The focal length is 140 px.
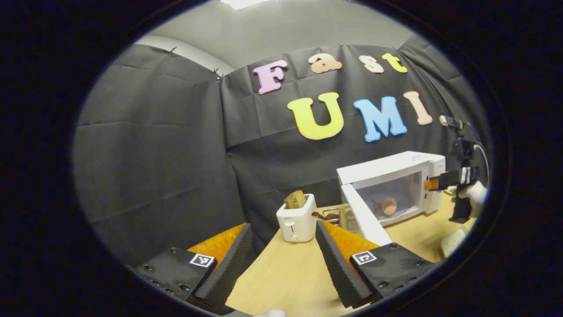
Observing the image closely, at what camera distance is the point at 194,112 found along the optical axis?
722 millimetres

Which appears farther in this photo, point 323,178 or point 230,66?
point 230,66

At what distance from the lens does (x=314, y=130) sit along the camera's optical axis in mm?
842

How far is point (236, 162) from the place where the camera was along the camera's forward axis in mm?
919

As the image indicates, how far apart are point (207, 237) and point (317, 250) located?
1.890 feet

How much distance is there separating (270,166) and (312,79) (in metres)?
0.784

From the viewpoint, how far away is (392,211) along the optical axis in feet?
1.206

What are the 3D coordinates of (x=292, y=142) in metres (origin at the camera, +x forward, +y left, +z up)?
(0.864, -0.068, 0.127)

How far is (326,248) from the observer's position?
0.314ft

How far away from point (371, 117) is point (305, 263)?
97.2 cm

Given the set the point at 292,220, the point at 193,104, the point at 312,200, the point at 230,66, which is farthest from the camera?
the point at 230,66

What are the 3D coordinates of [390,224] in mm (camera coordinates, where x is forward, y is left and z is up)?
(372, -431, -283)

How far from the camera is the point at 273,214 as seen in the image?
0.903 metres

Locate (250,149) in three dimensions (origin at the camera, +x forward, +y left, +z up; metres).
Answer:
(0.909, 0.201, 0.089)

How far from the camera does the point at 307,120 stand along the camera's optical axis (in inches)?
33.62

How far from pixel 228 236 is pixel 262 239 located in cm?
105.7

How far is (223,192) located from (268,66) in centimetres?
117.7

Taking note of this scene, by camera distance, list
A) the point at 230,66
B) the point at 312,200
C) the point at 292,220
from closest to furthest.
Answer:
the point at 292,220 < the point at 312,200 < the point at 230,66

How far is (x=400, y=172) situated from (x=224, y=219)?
90.9 centimetres

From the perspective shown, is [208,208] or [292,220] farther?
[208,208]

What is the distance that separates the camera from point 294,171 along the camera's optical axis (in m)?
0.857

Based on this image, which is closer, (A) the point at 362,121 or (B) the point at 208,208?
(B) the point at 208,208

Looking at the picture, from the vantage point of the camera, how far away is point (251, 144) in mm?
910
